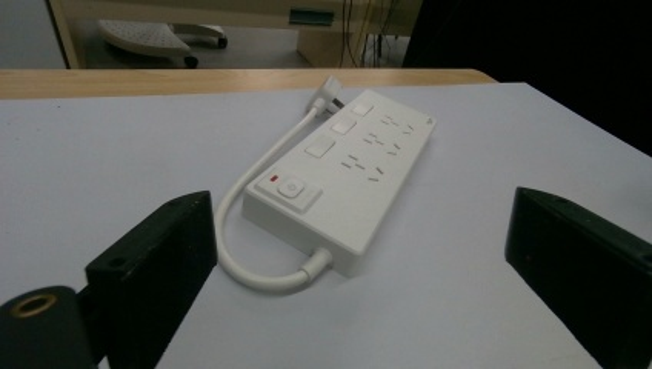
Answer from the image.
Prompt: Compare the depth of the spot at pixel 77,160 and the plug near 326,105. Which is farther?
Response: The plug near 326,105

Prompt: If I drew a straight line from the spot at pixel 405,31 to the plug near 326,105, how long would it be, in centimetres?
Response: 153.1 centimetres

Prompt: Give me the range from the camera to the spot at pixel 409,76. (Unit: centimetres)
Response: 54.7 centimetres

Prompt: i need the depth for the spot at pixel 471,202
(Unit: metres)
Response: 0.299 metres

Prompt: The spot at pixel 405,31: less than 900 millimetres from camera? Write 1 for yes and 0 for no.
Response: 0

